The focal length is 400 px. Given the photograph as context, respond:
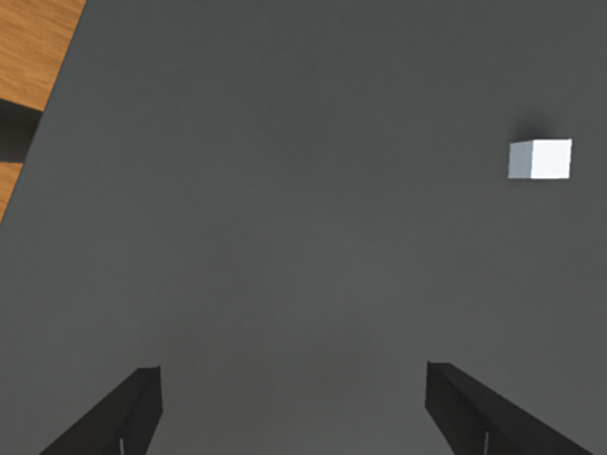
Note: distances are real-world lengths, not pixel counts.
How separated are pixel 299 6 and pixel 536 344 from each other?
10.63 inches

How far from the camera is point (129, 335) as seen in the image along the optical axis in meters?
0.25

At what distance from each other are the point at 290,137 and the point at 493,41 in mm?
138

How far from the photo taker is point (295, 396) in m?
0.27

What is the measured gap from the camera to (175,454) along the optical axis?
26.8 centimetres

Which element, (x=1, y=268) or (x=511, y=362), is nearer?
(x=1, y=268)

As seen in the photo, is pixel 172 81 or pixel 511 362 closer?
pixel 172 81

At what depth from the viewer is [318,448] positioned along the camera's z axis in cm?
27.9

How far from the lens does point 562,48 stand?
0.862ft

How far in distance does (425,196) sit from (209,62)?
0.16m

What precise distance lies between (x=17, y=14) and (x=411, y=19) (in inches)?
50.14

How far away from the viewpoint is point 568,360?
0.953ft

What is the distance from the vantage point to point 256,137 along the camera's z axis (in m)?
0.25

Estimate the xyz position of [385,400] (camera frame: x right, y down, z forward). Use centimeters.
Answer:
(5.5, 11.8, 27.9)

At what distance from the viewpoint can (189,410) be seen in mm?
265

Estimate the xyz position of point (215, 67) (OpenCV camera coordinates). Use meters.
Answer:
(-0.054, -0.098, 0.240)
